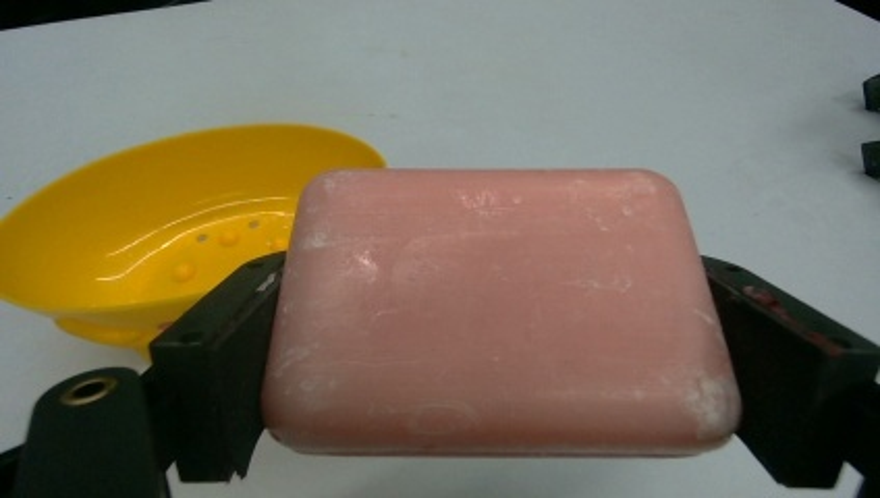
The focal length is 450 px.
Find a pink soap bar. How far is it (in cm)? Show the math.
Location: (497, 320)
Edge pixels: (279, 312), (715, 312)
Size in pixels = 715 - 279 = 436 px
Physical size ≈ 7.0 cm
Distance = focal length × physical size / size in pixels = 450 × 7.0 / 436 = 7.2 cm
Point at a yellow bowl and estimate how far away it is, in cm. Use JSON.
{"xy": [135, 233], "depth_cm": 16.8}
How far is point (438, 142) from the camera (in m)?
0.263
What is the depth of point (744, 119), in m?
0.302
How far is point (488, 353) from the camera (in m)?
0.067
